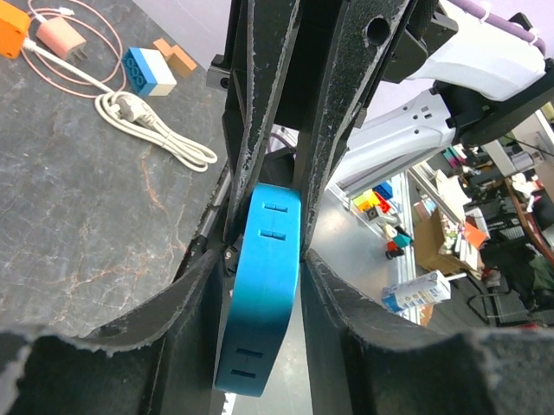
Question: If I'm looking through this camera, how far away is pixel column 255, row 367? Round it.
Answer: 11 centimeters.

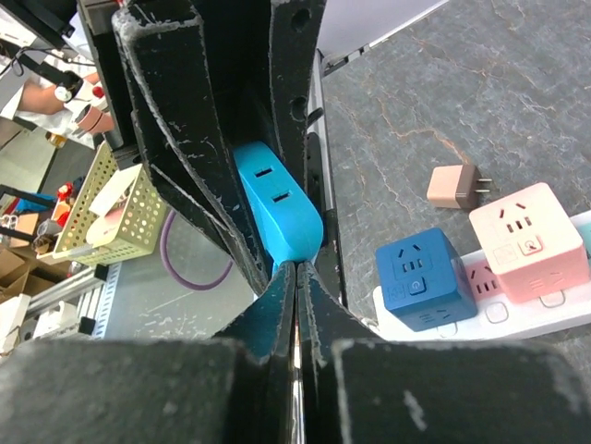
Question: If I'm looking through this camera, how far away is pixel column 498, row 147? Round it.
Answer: 42 centimeters.

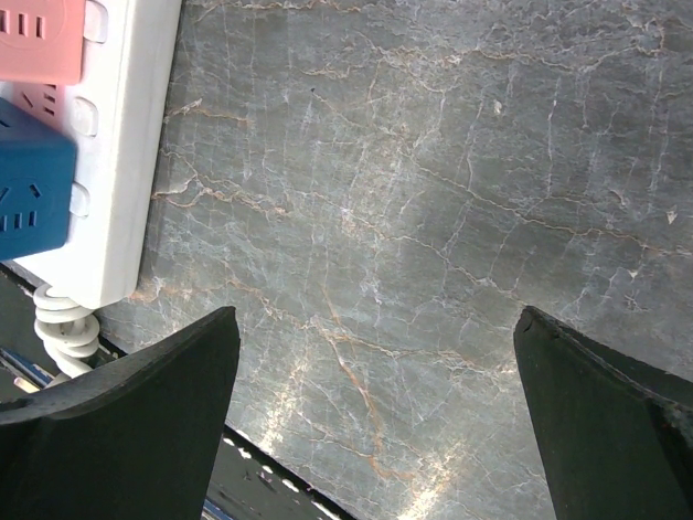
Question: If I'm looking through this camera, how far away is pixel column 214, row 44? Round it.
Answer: 22 centimeters.

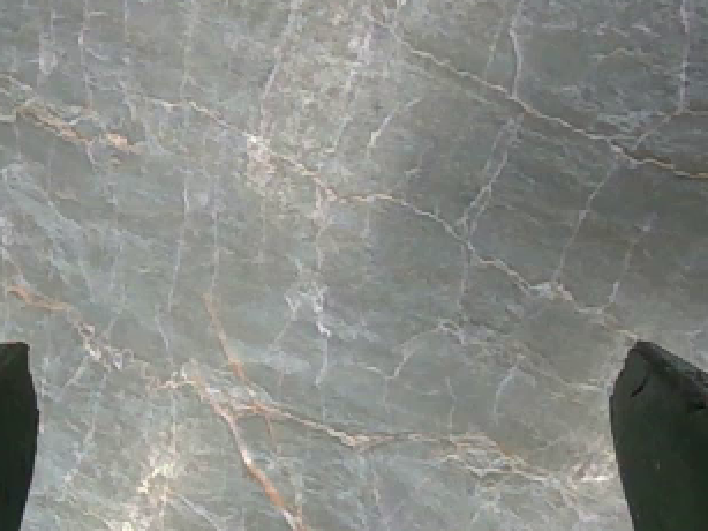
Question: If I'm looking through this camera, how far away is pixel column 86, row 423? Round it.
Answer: 25 centimeters.

